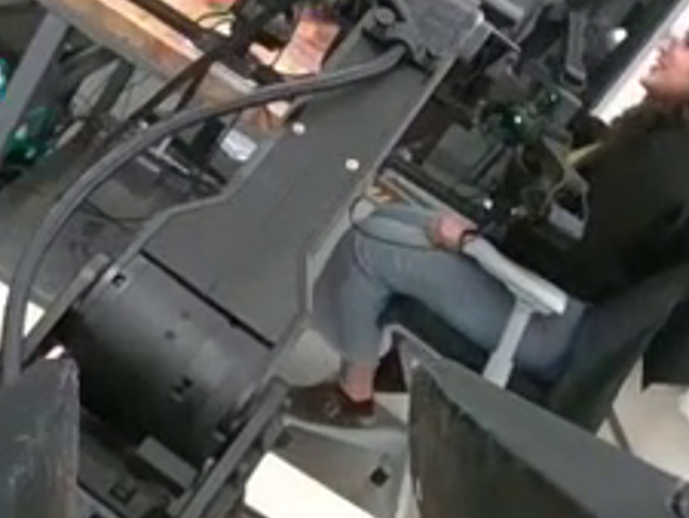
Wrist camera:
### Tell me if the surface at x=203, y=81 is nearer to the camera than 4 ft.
no

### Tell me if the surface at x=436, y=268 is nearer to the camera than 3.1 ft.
no

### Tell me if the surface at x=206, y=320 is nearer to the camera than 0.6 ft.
no

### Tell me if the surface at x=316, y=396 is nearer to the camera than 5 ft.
no

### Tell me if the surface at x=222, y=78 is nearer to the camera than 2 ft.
no

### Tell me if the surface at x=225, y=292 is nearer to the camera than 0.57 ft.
no

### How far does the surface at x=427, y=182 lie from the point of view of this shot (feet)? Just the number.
6.9

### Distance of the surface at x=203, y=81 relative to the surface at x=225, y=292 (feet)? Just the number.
4.8

